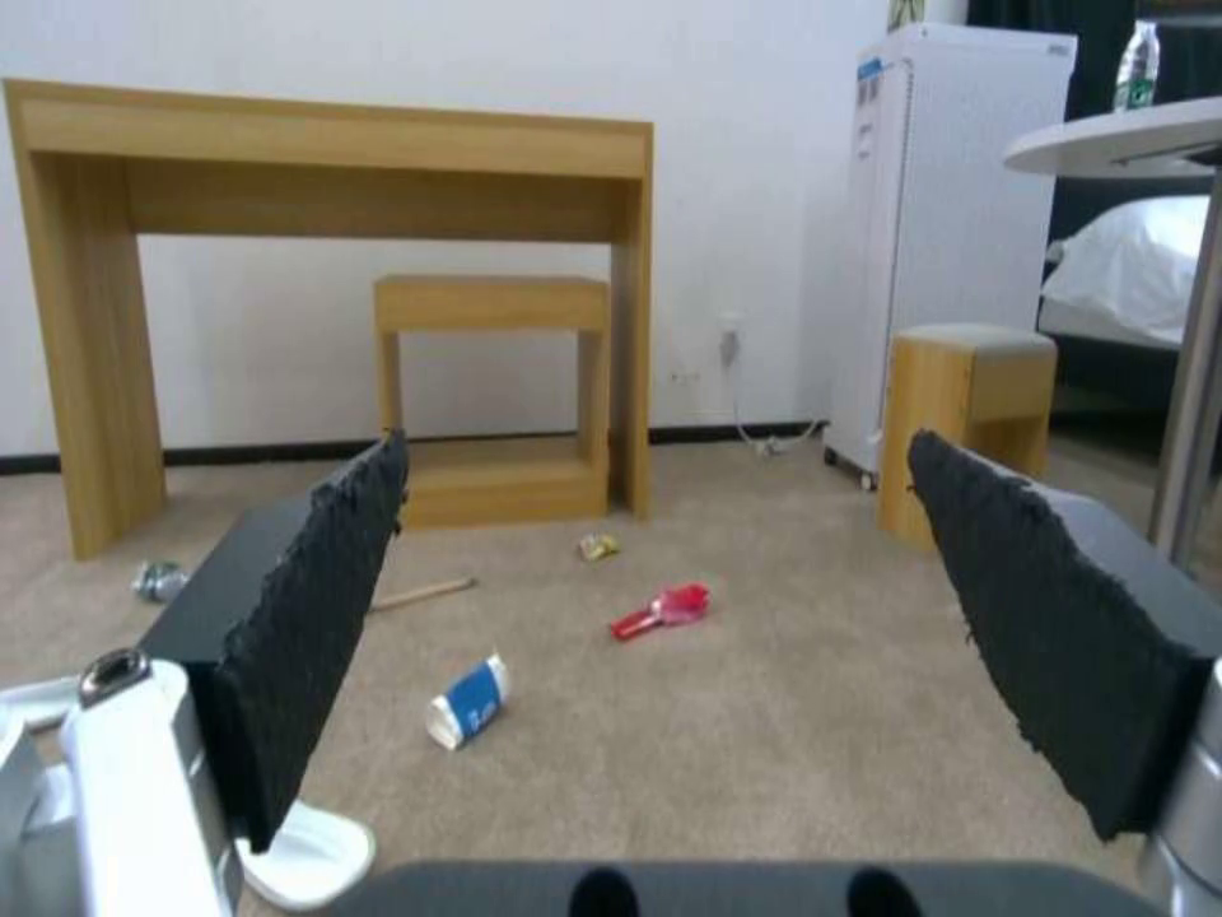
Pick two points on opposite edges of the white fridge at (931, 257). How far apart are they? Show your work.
True span ~ 59.2 cm
Edge pixels: (847, 250), (1041, 268)
Span in the image = sqrt((1041 - 847)**2 + (268 - 250)**2) = 195 px
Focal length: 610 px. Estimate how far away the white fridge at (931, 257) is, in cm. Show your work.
Depth = focal length * true span / span in the image = 610 * 59.2 / 195 = 185.2 cm
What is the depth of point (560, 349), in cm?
221.6
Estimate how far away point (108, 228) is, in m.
1.521
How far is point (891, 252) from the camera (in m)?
1.807
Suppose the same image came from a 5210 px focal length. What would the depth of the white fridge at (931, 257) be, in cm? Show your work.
Depth = focal length * true span / span in the image = 5210 * 59.2 / 195 = 1581.7 cm
